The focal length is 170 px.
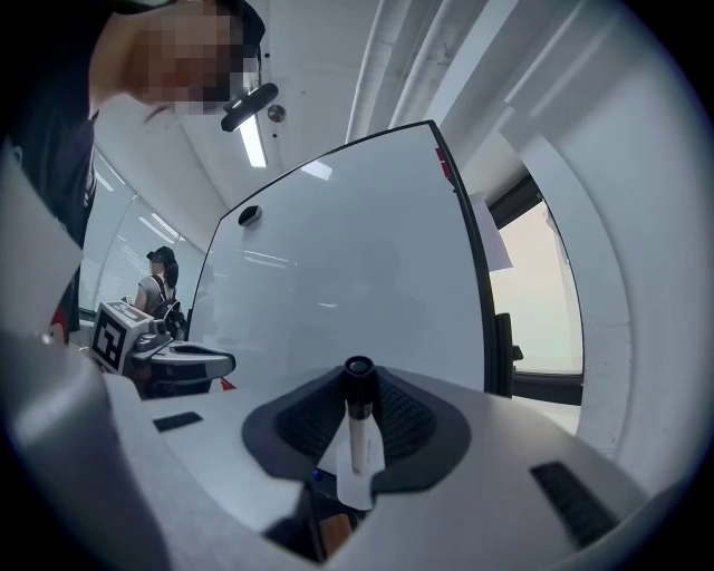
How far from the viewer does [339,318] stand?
0.309 metres

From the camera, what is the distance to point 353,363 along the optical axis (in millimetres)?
102

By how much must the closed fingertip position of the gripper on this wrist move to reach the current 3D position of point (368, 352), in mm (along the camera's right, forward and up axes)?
(22, 162, -62)

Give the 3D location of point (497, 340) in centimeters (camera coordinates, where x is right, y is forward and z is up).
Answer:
(19.6, 19.3, -8.0)

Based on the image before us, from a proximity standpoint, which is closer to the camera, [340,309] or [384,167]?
[340,309]

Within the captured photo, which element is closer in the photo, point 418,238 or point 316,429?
point 316,429

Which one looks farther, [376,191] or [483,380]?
[376,191]

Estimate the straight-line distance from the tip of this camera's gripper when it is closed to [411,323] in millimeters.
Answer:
173

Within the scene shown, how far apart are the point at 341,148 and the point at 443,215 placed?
461mm

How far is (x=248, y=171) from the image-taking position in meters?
2.116

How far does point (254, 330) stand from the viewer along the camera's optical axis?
40.0 centimetres

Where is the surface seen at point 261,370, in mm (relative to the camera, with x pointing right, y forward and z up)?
(-241, 353, -214)

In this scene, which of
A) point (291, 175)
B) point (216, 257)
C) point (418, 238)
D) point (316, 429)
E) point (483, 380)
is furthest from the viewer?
point (216, 257)

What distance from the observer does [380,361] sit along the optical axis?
10.07 inches

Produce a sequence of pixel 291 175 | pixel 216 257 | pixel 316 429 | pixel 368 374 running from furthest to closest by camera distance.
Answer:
pixel 216 257 > pixel 291 175 > pixel 368 374 > pixel 316 429

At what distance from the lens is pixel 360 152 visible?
17.44 inches

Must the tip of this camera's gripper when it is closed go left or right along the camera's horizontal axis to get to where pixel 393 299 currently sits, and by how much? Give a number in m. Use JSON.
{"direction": "right", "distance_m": 0.064}

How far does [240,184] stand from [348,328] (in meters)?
3.467

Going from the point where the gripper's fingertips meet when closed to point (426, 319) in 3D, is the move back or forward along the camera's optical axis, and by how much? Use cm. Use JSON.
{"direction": "forward", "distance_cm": 14.1}

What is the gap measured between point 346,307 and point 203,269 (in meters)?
0.945

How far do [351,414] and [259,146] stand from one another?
2.210 m

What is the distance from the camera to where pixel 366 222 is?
0.349m

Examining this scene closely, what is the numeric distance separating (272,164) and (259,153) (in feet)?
2.582

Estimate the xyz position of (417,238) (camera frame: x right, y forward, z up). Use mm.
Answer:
(107, 292, 85)

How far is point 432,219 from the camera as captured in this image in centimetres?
29.1

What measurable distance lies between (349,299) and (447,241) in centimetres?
20.5

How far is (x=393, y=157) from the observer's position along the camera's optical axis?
14.99 inches
